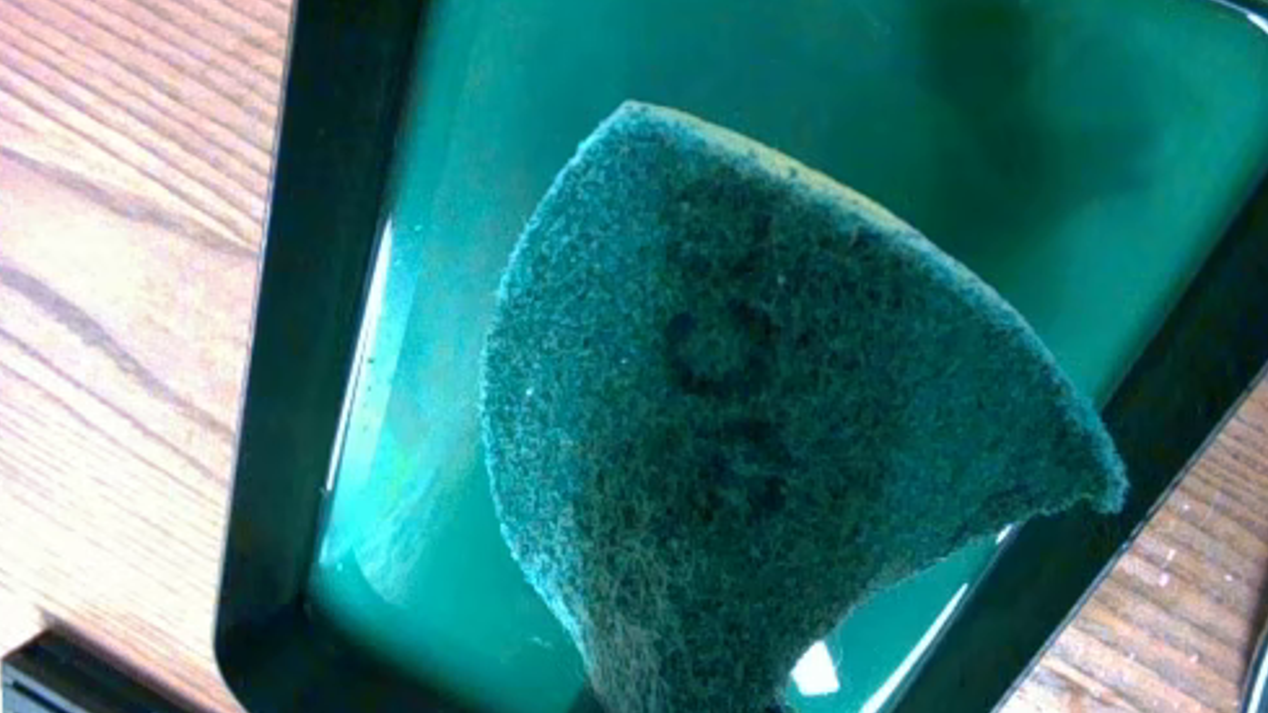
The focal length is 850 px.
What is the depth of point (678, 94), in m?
0.184
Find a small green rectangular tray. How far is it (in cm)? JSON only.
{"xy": [1137, 112], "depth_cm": 16.1}
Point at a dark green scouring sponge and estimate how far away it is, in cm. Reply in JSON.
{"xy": [784, 410], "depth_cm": 7.3}
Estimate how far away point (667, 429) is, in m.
0.075
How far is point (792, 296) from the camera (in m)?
0.075
